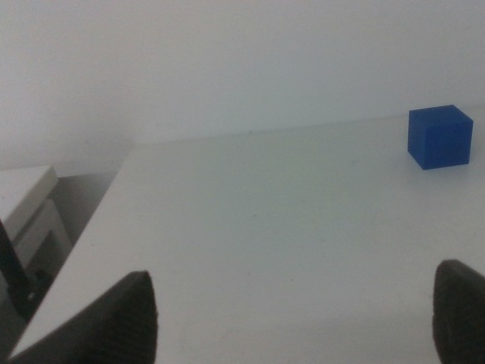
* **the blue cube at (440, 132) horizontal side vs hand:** Right.
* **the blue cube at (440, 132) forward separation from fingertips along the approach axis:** 15 in.
